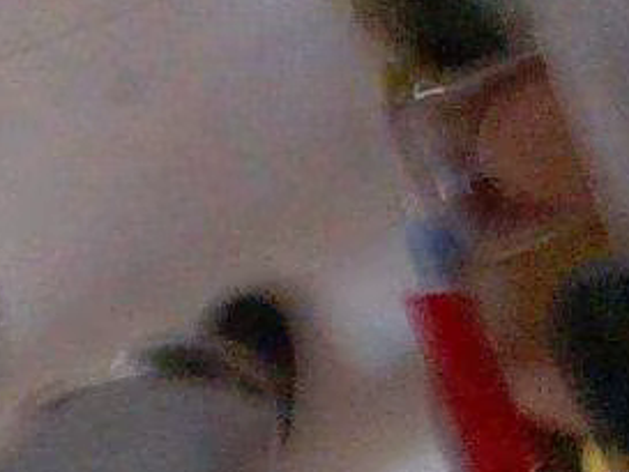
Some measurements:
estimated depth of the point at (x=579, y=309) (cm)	10.4
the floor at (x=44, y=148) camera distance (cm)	63.2
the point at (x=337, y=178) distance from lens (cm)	62.1
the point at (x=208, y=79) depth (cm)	61.9
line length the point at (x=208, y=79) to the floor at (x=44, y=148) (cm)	12.5
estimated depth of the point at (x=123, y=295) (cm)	64.0
